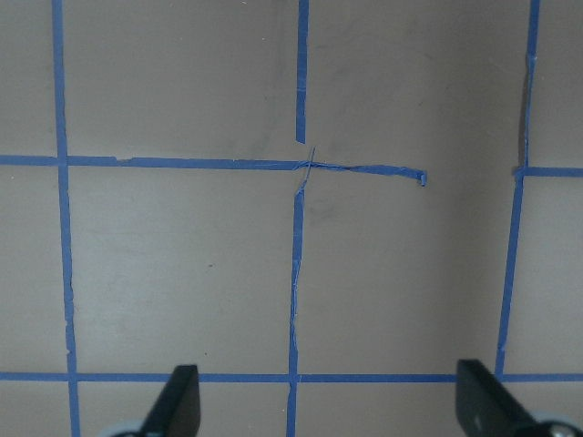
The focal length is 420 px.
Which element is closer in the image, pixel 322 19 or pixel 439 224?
pixel 322 19

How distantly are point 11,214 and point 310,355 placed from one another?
356mm

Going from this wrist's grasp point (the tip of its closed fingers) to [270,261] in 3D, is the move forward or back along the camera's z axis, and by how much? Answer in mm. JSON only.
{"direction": "forward", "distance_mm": 301}

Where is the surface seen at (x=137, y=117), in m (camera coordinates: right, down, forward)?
(-0.159, -0.105, 0.432)

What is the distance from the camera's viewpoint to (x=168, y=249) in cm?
45.5

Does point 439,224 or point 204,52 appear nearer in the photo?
point 204,52

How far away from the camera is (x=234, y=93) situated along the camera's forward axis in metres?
0.432

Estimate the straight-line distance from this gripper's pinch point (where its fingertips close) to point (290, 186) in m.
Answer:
0.304

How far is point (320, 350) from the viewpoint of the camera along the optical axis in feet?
1.576

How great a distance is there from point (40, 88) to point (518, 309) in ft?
1.857

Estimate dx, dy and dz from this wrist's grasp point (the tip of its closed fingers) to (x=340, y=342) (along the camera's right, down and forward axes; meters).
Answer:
(0.042, 0.082, 0.320)

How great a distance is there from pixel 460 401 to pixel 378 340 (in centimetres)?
35.0

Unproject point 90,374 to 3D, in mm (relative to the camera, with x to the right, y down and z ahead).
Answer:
(-227, 174, 474)

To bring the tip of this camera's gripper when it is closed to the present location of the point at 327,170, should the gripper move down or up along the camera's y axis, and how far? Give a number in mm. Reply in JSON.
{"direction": "up", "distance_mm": 110}

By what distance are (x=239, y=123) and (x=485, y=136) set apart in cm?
26.1

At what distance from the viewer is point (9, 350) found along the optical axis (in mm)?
466

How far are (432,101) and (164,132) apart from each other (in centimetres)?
28.0

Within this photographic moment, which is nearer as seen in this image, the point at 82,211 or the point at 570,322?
the point at 82,211

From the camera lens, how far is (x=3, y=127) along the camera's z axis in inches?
16.87

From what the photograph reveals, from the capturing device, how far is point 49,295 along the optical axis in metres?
0.458

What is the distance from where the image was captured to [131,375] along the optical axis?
0.476 m

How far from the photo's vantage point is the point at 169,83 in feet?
1.404

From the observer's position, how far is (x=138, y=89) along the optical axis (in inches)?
16.84

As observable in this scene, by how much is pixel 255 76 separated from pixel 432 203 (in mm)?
230

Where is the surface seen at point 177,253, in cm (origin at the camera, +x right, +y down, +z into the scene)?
(-12.4, 3.6, 45.6)
